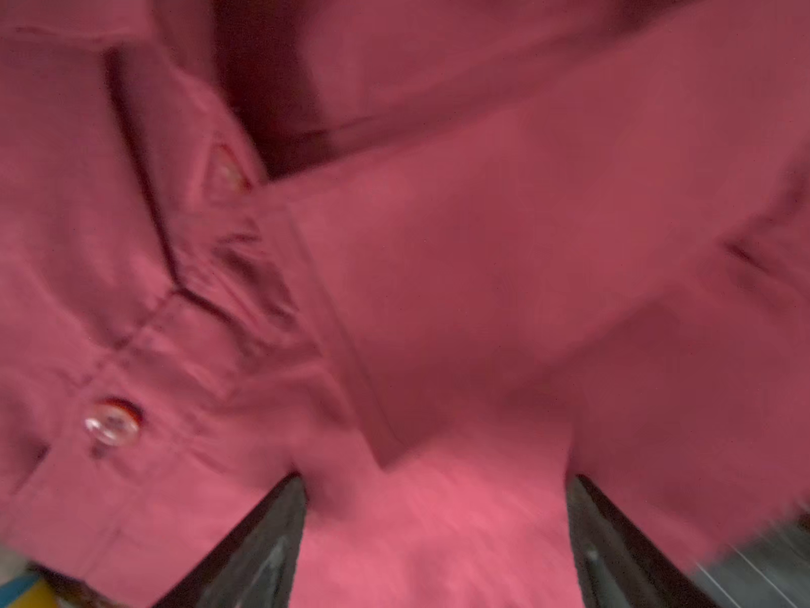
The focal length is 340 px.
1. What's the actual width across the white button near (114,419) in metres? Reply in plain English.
roughly 0.013 m
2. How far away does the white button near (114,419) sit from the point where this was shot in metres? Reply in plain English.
0.087 m.
